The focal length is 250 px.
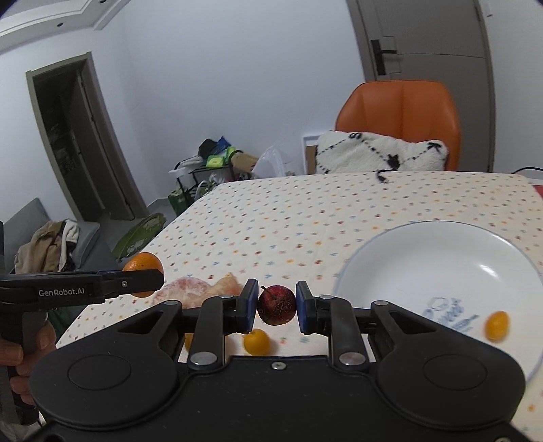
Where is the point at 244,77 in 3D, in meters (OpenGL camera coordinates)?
(-0.250, 1.068, -1.605)

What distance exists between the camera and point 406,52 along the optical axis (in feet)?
3.694

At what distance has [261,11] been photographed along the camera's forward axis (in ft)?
4.153

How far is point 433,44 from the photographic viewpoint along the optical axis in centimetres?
101.2

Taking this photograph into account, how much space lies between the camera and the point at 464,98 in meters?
1.120

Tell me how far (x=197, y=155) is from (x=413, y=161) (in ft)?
6.292

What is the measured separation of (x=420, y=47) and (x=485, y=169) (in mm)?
927

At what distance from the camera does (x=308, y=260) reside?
0.308 m

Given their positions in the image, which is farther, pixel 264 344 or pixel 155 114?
pixel 155 114

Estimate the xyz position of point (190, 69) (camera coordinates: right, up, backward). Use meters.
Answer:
(-0.716, 1.257, -1.684)

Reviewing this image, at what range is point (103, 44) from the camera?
1.697 meters

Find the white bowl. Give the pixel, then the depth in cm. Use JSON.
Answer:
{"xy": [437, 272], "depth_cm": 22.3}

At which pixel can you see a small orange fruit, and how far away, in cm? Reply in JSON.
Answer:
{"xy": [256, 342], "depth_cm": 20.3}

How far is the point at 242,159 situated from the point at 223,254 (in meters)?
1.532

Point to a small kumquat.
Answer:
(497,325)

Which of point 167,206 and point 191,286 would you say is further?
point 167,206

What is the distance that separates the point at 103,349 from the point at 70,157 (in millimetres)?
4131

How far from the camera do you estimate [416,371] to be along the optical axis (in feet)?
0.153

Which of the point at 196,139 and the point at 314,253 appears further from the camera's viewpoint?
the point at 196,139

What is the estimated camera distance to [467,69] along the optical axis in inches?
39.48

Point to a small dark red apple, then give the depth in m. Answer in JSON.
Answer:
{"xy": [276, 304], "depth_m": 0.119}
